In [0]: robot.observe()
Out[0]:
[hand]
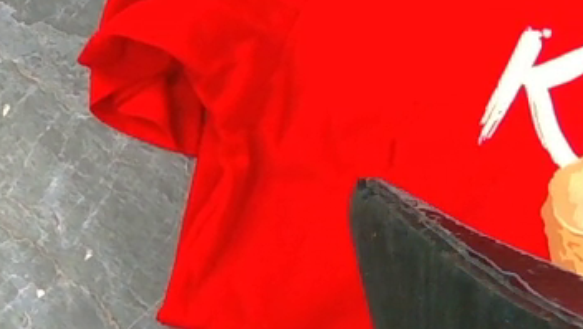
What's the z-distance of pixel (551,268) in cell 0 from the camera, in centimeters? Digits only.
10.6

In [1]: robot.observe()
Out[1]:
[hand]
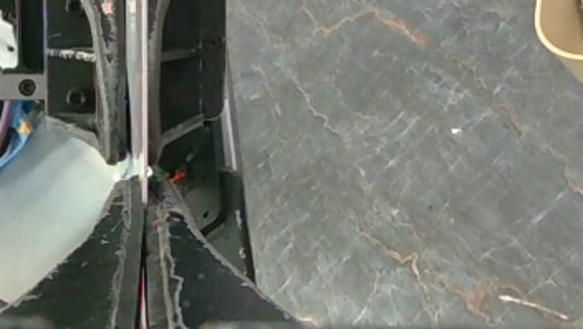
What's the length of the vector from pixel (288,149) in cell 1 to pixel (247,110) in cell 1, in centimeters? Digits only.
8.2

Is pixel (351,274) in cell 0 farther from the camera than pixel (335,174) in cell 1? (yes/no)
no

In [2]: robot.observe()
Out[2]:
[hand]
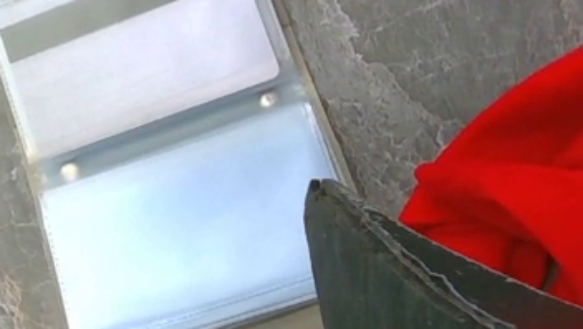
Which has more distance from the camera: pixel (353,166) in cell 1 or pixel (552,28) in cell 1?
pixel (353,166) in cell 1

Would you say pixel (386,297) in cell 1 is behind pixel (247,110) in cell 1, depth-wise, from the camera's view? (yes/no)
no

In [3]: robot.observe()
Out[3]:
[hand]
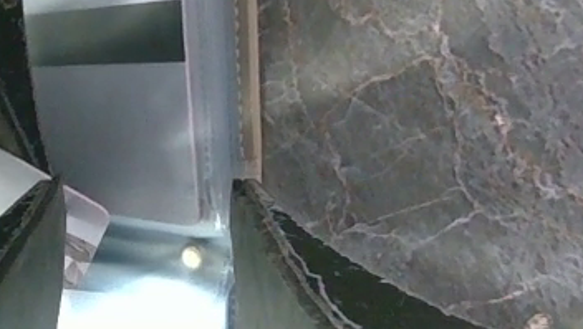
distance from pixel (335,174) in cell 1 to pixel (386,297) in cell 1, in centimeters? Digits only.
10.3

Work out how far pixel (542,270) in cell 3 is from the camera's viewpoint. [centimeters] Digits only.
13.3

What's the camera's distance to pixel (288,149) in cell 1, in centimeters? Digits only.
53.7

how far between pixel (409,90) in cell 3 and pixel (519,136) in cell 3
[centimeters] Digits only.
2.1

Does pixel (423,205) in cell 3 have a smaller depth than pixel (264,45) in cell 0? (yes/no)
yes

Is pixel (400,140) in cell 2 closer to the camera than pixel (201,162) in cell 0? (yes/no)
yes

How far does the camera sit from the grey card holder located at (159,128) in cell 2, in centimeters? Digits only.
23.5

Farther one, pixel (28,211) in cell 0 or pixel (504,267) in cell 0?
pixel (28,211) in cell 0

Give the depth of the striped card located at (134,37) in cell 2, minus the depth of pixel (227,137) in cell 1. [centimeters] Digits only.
-36.3

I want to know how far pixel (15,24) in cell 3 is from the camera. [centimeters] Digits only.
13.5

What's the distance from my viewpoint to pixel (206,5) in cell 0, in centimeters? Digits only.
26.4

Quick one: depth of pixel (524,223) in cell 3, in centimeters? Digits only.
13.4

